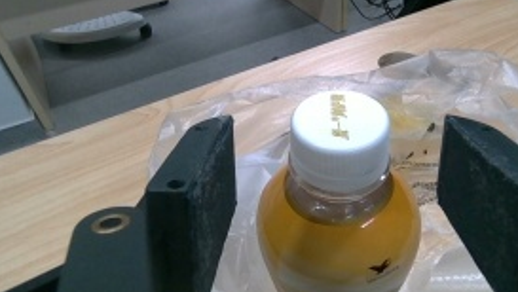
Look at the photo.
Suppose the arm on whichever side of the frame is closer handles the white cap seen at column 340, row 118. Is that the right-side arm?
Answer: yes
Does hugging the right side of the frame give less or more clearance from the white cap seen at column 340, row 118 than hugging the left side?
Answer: less
